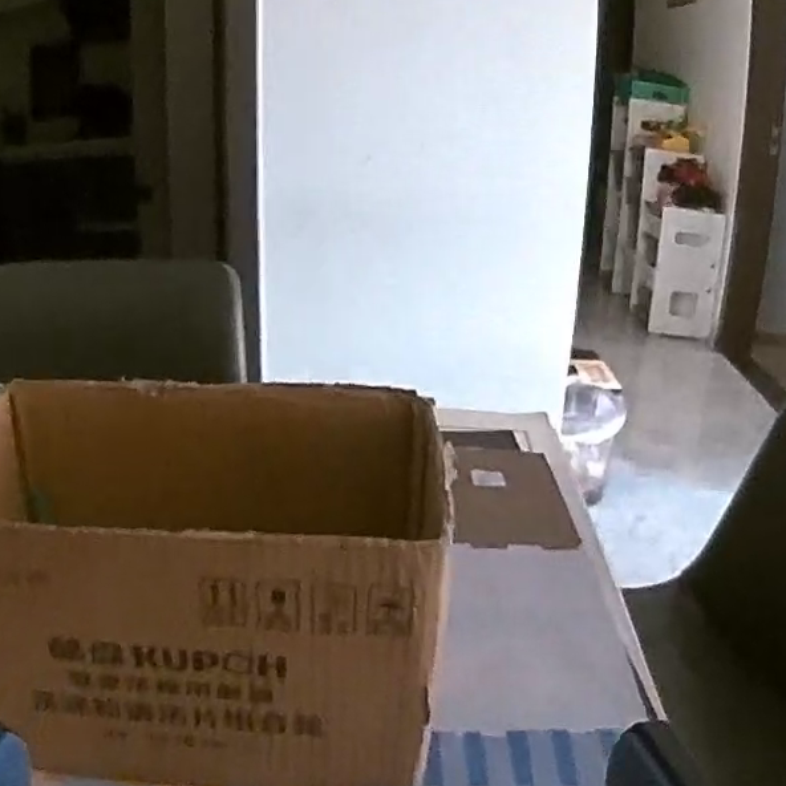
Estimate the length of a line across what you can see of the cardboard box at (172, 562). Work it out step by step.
True span ≈ 20.2 cm
Edges: (161, 782), (181, 385)
Span in pixels = sqrt((181 - 161)^2 + (782 - 385)^2) = 398 px
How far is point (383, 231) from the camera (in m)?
1.428
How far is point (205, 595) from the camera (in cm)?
31.0
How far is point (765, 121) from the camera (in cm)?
282.7
